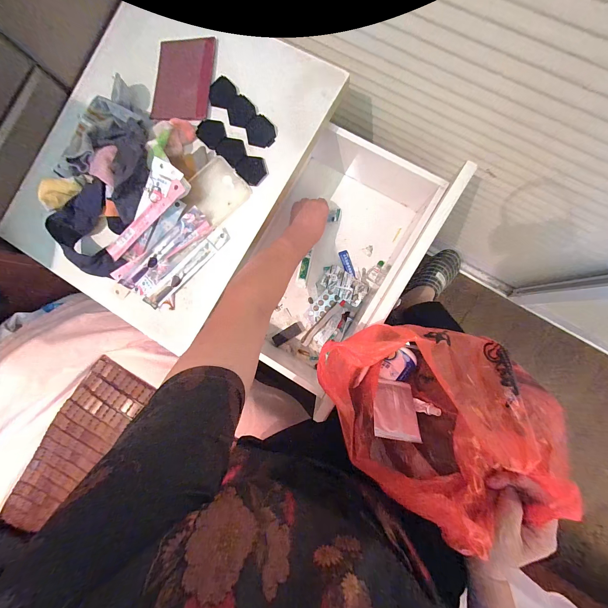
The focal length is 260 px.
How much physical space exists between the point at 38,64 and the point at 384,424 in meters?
0.830

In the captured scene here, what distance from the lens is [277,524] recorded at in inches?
7.87

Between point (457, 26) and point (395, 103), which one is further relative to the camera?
point (395, 103)

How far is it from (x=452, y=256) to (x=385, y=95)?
1.625 feet

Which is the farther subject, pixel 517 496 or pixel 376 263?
pixel 376 263

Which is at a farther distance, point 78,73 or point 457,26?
point 78,73

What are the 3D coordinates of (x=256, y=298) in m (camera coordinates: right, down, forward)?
(-0.058, -0.006, 0.317)

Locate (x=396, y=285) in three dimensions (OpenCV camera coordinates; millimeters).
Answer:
(164, -33, 457)

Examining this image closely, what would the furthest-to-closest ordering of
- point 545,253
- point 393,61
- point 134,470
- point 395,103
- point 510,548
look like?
point 545,253
point 395,103
point 393,61
point 510,548
point 134,470

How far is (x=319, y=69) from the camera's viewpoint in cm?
43.1

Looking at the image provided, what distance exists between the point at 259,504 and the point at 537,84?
0.602 meters

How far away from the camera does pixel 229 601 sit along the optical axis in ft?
0.453

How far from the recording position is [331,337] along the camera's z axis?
591mm

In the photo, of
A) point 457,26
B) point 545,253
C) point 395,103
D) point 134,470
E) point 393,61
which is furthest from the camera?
point 545,253

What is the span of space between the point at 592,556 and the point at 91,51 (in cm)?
204.1

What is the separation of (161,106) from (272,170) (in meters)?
0.250

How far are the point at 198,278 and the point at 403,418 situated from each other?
0.395 m

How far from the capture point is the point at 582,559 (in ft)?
3.108

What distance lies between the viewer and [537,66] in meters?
0.348

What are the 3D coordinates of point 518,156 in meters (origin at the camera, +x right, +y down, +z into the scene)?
(0.381, -0.262, 0.460)

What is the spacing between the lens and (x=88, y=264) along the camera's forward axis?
0.452 m

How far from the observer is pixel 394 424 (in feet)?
1.229

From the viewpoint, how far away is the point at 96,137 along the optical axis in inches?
16.27
